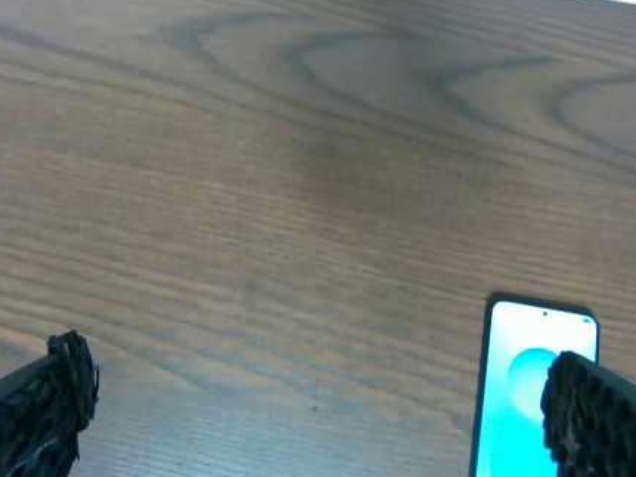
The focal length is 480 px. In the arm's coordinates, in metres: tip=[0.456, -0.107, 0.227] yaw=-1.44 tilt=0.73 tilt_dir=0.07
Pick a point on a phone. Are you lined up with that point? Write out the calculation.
Phone: pixel (537, 328)
Going straight down, the gripper lands at: (298, 355)
Offset right in the picture ≈ 0.160 m
Offset up in the picture ≈ 0.017 m
Picture right, in the arm's axes = (cos(yaw), sin(yaw)) = (cos(-1.44), sin(-1.44)) = (0.130, -0.991)
Picture up, in the arm's axes = (-sin(yaw), cos(yaw)) = (0.991, 0.130)
Move = offset right × picture right + offset up × picture up = 0.160 × (0.130, -0.991) + 0.017 × (0.991, 0.130) = (0.038, -0.156) m
Goal = tip + move = (0.456, -0.107) + (0.038, -0.156) = (0.494, -0.263) m
Distance to move = √(0.038² + (-0.156)²) = 0.161 m
Lined up (within 0.02 m)? 0.161 ≥ 0.02, so no
